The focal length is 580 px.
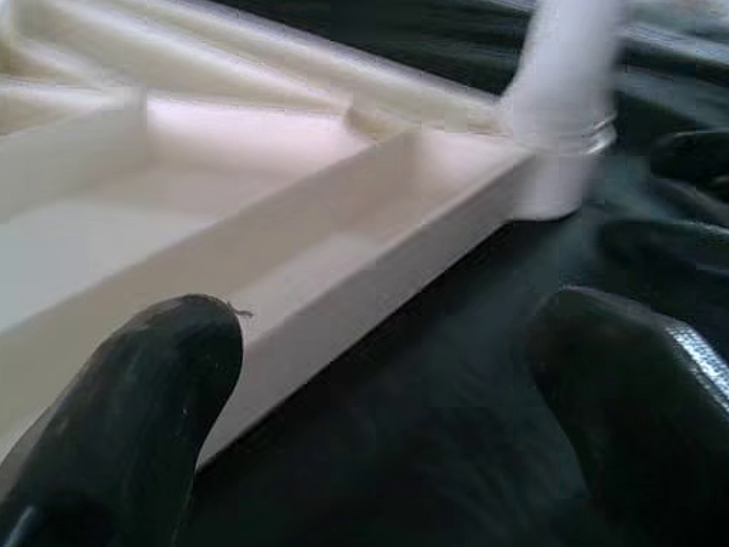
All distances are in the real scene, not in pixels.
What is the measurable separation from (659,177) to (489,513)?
238mm

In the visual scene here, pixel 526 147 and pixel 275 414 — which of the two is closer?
pixel 275 414

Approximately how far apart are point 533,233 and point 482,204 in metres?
0.041

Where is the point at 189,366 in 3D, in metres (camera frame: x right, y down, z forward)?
(-0.024, 0.013, 0.077)

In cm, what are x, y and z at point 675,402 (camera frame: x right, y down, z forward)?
(3.6, 1.5, 6.9)

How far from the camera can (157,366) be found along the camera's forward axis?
0.070m

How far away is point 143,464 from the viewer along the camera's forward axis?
0.061 metres

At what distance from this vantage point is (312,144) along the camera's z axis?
0.899ft

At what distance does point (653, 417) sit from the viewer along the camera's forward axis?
7.2cm

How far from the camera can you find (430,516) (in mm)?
160

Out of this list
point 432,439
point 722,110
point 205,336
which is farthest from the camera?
point 722,110

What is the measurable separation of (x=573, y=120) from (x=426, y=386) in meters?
0.140

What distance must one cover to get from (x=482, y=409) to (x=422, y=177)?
0.405 ft

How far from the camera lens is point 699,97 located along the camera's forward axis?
43.7cm

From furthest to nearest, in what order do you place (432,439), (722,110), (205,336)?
(722,110) > (432,439) > (205,336)

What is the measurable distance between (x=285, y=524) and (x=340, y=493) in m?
0.018

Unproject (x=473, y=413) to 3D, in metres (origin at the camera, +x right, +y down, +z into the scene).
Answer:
(0.035, 0.046, 0.190)

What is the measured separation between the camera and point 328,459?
6.74 inches

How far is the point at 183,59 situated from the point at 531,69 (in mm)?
206

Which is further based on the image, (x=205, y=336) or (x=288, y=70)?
(x=288, y=70)

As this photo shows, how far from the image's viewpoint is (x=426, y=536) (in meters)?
0.155

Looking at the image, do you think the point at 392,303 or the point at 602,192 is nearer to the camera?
the point at 392,303

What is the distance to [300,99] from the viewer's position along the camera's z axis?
0.305 meters
